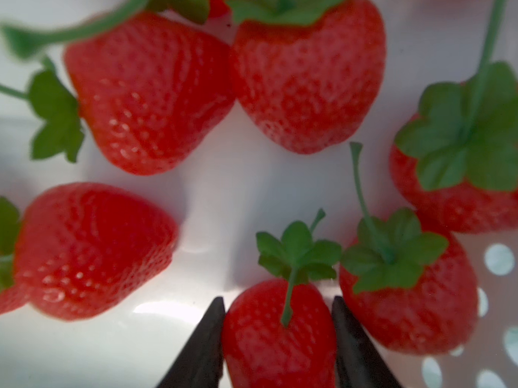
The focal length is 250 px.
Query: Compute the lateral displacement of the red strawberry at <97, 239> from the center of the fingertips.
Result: 1.9 in left
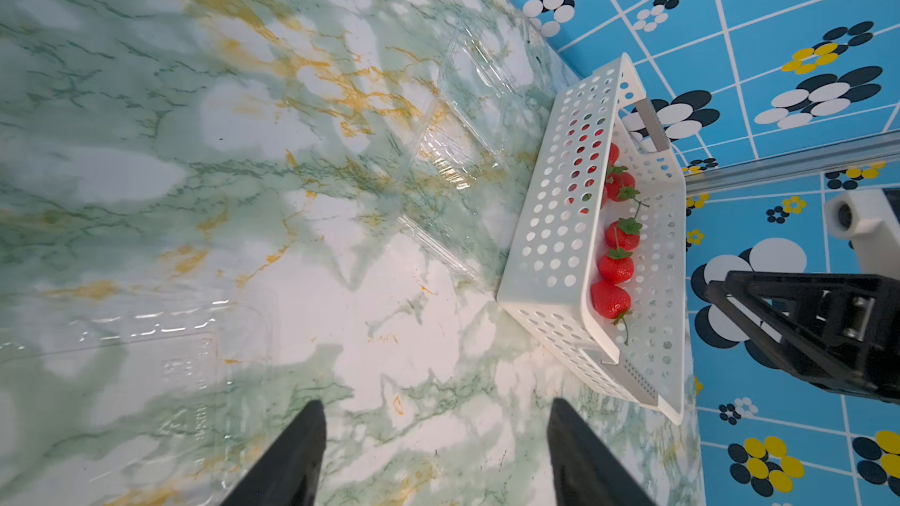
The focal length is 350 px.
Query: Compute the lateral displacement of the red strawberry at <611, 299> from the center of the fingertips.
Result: 8.0 in right
